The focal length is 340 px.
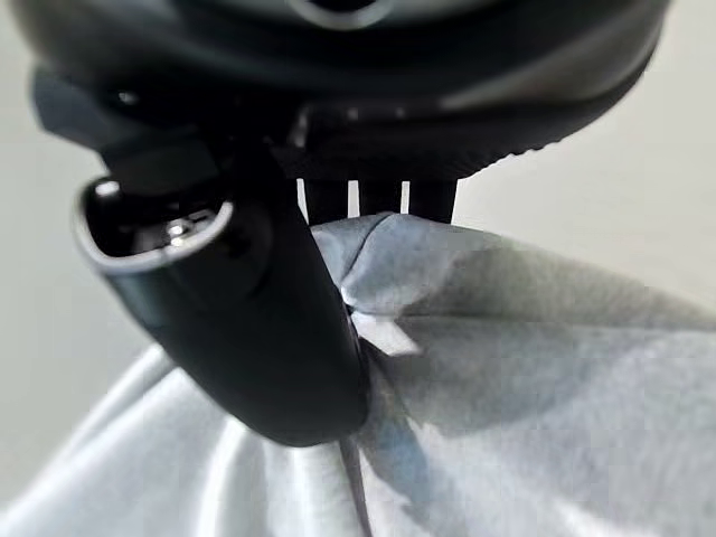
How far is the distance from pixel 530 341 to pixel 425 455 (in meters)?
0.049

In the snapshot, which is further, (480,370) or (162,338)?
(480,370)

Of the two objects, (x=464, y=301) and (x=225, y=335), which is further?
(x=464, y=301)

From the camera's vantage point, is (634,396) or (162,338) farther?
(634,396)

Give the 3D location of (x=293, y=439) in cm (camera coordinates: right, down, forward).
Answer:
(-1.7, 4.2, 9.0)

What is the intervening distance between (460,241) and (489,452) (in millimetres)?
64

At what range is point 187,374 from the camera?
0.078m

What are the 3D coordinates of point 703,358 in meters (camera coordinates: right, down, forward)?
(0.105, 0.024, 0.102)

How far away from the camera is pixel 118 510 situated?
0.127 m

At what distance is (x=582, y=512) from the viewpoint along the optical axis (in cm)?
9.2

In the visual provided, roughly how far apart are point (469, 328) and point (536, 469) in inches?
1.72

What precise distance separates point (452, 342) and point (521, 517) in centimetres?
5.0

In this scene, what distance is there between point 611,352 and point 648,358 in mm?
10

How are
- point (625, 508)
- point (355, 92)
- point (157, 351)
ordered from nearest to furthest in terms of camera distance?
1. point (355, 92)
2. point (625, 508)
3. point (157, 351)

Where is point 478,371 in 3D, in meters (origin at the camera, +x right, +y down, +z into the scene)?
(0.038, 0.029, 0.107)

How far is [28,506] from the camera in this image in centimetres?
13.2

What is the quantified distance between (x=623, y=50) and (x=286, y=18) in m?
0.055

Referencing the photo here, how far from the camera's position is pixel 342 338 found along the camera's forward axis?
3.25 inches

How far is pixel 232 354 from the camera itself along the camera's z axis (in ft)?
0.233

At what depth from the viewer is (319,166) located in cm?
7.3

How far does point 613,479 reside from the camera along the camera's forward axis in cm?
9.4

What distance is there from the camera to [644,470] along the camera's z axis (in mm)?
93

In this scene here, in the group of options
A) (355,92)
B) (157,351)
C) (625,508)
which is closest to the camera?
(355,92)
